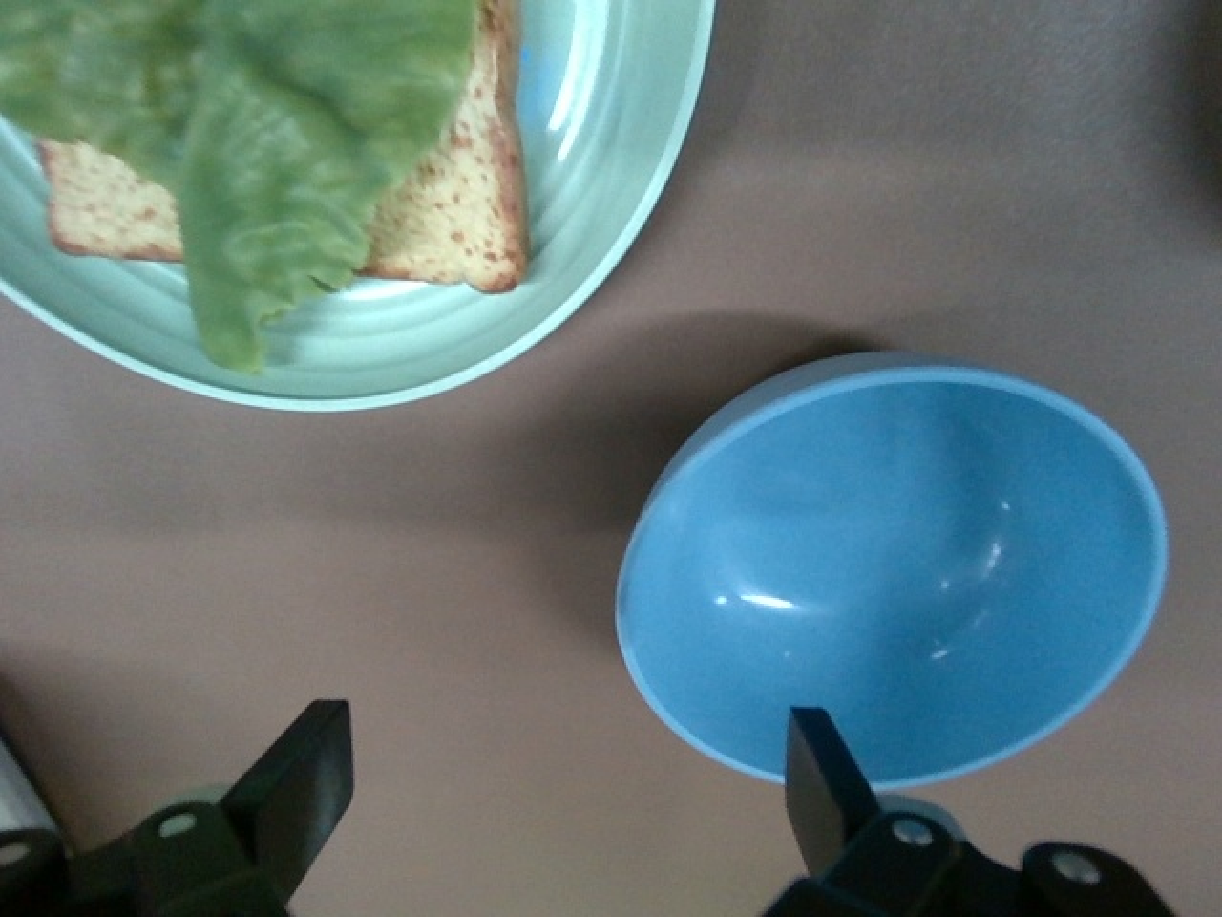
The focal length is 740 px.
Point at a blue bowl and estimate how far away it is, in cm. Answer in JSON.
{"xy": [913, 545], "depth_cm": 23.8}
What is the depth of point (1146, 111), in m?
0.181
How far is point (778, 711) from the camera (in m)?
0.235
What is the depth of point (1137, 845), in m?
0.313
